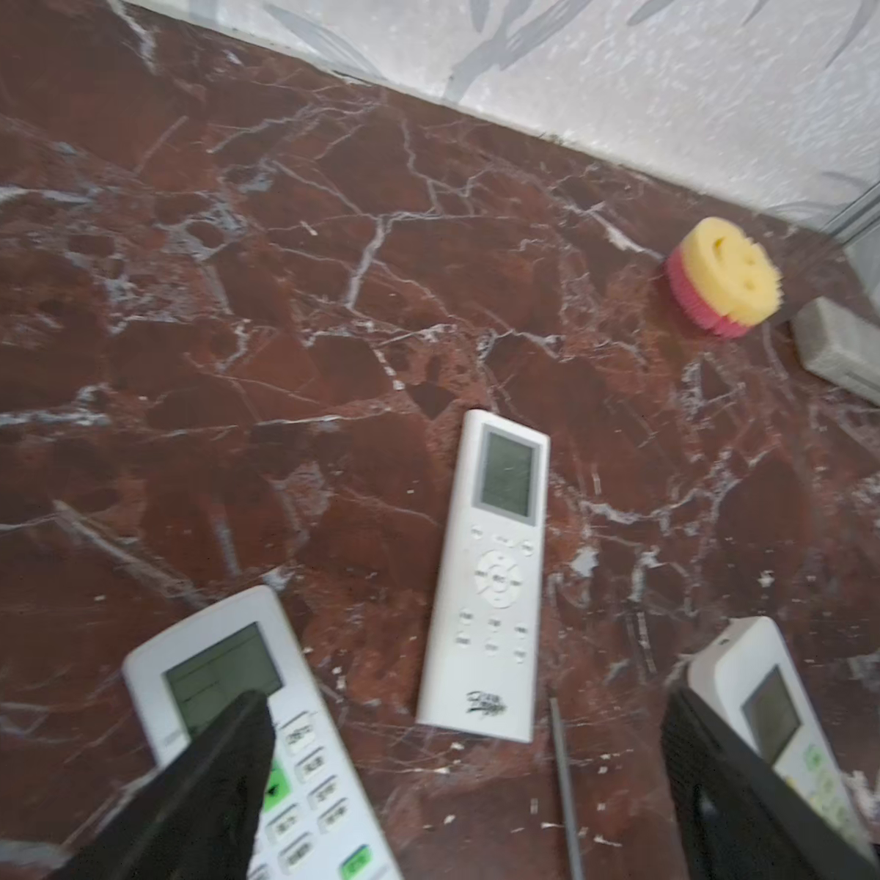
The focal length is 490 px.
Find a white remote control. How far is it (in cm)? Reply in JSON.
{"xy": [482, 646], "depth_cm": 23.3}
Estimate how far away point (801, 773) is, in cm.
19.6
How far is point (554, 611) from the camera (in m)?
0.275
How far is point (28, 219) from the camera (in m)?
0.243
